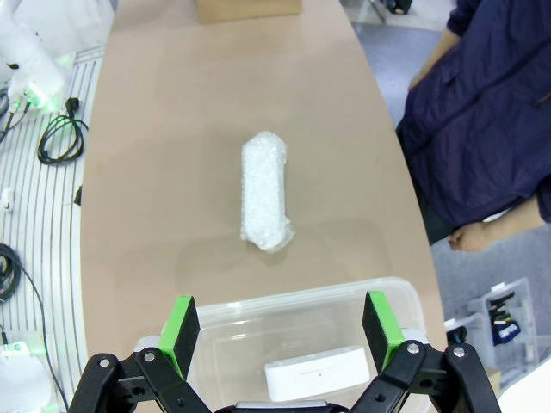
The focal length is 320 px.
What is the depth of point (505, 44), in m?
0.366
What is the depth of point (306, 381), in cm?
35.7
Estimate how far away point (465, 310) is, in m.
1.315
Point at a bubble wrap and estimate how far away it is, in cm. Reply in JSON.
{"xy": [267, 227], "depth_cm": 41.1}
